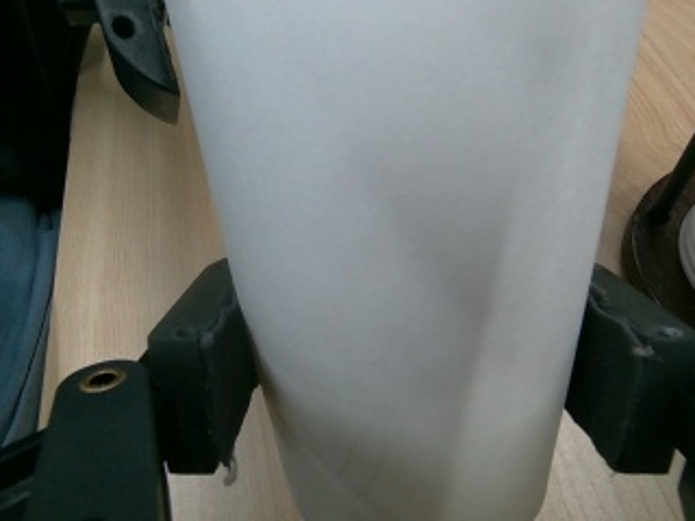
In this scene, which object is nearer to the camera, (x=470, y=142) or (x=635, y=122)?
(x=470, y=142)

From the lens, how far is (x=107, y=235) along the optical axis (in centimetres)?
24.1

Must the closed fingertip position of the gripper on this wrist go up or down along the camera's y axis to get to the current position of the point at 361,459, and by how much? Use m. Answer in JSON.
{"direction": "down", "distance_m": 0.023}

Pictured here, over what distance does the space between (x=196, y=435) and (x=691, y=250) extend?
0.18 meters

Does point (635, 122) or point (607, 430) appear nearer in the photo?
point (607, 430)

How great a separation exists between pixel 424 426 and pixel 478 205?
0.03 m

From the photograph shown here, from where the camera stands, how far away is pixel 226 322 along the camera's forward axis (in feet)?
0.23

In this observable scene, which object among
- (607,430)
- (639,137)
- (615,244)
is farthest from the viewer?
(639,137)

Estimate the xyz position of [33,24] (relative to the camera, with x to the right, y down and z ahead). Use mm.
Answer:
(-190, -143, 289)

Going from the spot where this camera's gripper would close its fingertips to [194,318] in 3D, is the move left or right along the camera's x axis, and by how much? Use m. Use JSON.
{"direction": "left", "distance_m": 0.035}

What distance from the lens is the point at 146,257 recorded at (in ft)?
0.75

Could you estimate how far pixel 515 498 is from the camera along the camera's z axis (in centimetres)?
7.5

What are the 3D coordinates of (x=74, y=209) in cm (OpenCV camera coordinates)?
(-14.6, -2.7, 25.6)

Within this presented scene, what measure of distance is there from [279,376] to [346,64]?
46 millimetres

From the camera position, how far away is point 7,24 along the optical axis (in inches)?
11.05

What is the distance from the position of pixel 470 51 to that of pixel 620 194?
0.20 m

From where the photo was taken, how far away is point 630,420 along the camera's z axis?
2.57 inches

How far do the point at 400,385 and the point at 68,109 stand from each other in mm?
350

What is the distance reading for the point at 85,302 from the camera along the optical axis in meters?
0.22

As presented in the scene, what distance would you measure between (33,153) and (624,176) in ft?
1.11

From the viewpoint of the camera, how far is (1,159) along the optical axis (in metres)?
0.29

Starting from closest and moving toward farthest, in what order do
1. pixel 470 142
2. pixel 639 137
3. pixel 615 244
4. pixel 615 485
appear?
pixel 470 142 < pixel 615 485 < pixel 615 244 < pixel 639 137

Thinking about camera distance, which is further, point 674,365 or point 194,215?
point 194,215

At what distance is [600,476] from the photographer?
15.1 centimetres

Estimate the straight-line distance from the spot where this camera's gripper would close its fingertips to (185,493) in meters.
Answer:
0.12

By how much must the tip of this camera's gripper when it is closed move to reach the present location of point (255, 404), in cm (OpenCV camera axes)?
(-4.7, 4.9, 7.0)

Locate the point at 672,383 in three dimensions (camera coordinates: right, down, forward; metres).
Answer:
(0.045, 0.017, 0.063)
